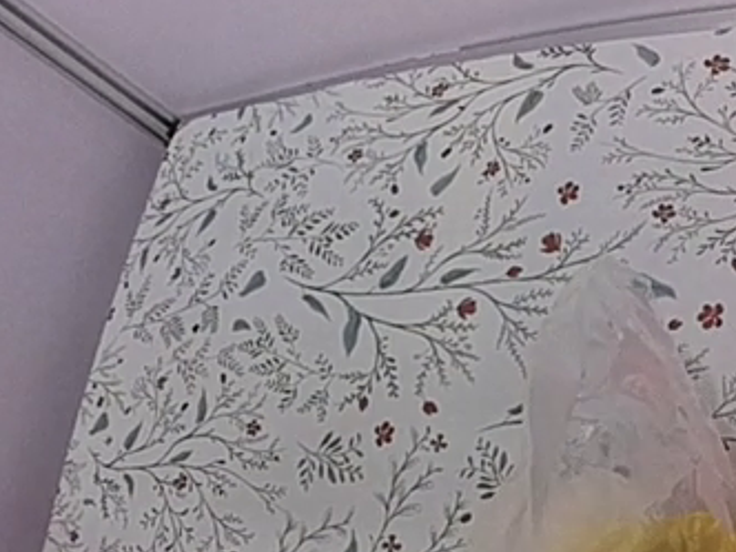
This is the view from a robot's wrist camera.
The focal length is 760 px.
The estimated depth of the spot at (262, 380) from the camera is 61 cm.
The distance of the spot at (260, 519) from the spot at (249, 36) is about 45 cm.
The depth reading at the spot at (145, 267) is 78 cm.
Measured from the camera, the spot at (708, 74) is 49 cm away.
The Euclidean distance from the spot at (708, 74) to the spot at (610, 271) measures 17 cm.
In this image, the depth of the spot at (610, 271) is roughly 47 cm.
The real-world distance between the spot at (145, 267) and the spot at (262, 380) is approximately 25 cm.
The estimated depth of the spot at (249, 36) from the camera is 72 cm.
